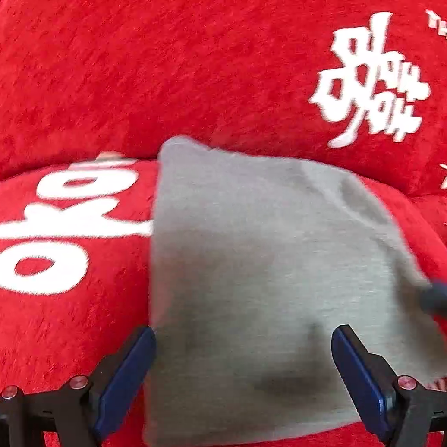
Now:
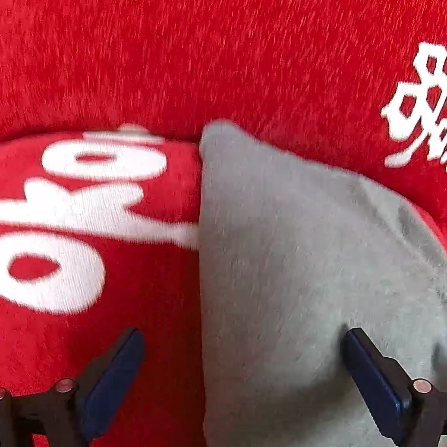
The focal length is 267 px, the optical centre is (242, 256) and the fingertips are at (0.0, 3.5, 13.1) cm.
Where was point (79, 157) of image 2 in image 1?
[66, 183]
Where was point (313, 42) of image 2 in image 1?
[235, 56]
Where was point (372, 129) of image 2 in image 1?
[307, 117]
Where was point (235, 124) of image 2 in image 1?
[187, 137]
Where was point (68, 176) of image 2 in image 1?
[58, 198]
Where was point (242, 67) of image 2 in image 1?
[182, 90]
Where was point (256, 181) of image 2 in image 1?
[205, 183]
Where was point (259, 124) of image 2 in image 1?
[208, 133]
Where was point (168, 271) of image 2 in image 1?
[139, 256]
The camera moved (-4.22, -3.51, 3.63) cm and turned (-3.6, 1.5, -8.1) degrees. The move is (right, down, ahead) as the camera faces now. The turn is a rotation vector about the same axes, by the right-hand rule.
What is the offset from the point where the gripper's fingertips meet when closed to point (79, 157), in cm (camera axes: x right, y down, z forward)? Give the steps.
Match in image 1: (66, 183)
Lens distortion: too large to triangulate
Depth ≈ 21.0 cm
Right of the camera ≈ -15.8 cm
Down from the camera ≈ -9.5 cm
From the fingertips = (right, down, depth) - fingertips = (-15.8, -9.5, 21.0) - (0.0, 3.5, 13.1) = (-15.8, -13.0, 7.9) cm
Between the fingers? no
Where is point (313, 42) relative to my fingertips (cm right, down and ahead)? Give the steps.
Match in image 1: (235, 56)
Lens distortion: too large to triangulate
Depth ≈ 16.7 cm
Right of the camera ≈ 6.0 cm
Down from the camera ≈ -18.1 cm
From the fingertips = (right, down, depth) - fingertips = (6.0, -18.1, 16.7) - (0.0, 3.5, 13.1) = (6.0, -21.6, 3.6) cm
Between the fingers? no
